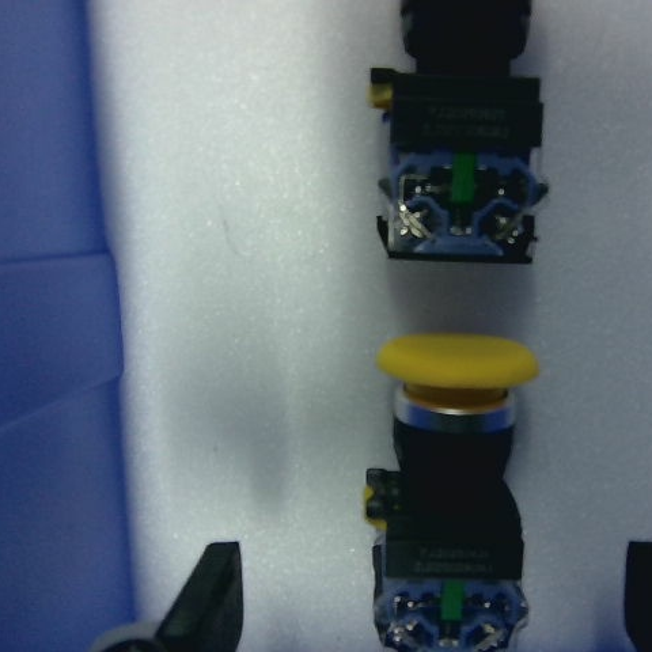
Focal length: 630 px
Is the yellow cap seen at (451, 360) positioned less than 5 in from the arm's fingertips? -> Yes.
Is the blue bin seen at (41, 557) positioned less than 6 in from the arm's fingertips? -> Yes.
